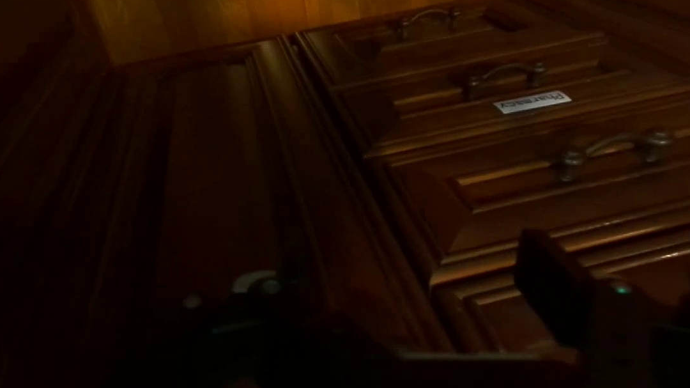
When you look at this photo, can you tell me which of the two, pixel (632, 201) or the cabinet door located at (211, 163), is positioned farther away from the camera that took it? cabinet door located at (211, 163)
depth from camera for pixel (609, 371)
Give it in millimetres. 86
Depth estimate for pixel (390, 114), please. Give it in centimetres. 49.9
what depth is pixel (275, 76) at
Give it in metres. 0.634
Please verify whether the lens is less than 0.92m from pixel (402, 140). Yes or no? yes
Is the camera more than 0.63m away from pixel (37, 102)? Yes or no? no
